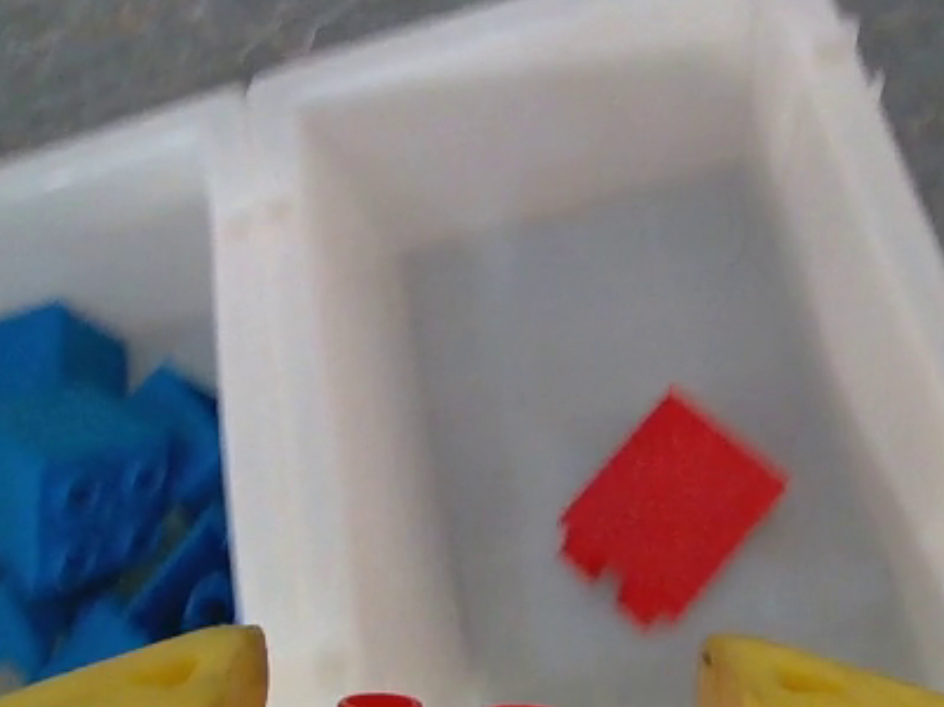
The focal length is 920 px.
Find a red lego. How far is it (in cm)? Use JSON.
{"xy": [682, 492], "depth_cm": 19.2}
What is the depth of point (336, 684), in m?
0.149
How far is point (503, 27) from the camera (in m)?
0.190
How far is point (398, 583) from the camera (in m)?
0.183
